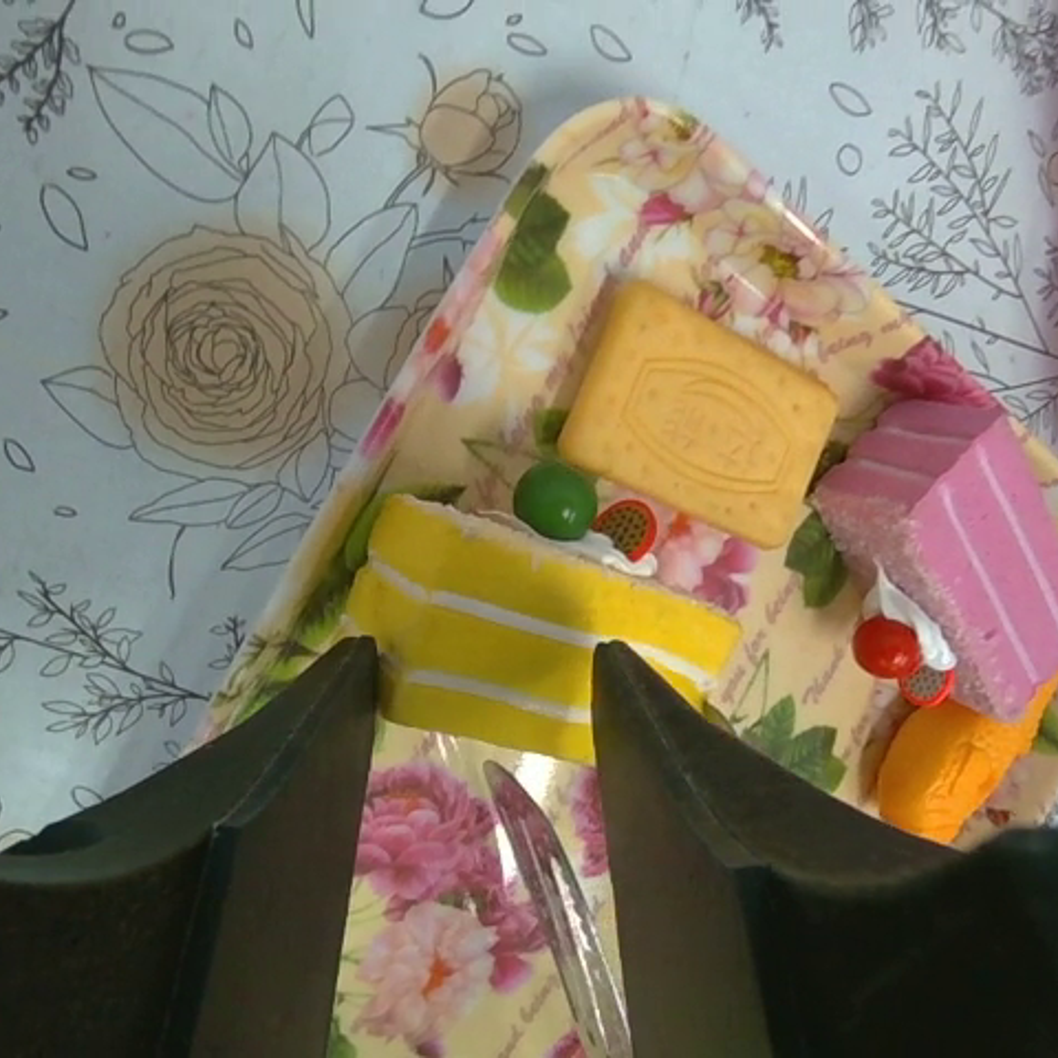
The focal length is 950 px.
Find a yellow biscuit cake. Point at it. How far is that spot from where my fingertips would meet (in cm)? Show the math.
Where the fingertips would meet: at (486, 659), depth ≈ 14.9 cm
Yellow biscuit cake: at (486, 607), depth ≈ 14.4 cm
Ahead = object depth − fingertip depth = 14.4 − 14.9 = -0.5 cm
Right of the fingertips ≈ 0.0 cm
Down from the fingertips ≈ -0.8 cm
Total distance = √(ahead² + right² + down²) = √((-0.5)² + 0.0² + (-0.8)²) = 0.9 cm
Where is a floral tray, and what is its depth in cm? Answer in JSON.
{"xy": [642, 203], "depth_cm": 17.3}
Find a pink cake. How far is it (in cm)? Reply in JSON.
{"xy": [933, 508], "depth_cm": 18.3}
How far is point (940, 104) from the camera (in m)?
0.198
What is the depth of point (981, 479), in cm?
18.7
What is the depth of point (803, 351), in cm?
19.6
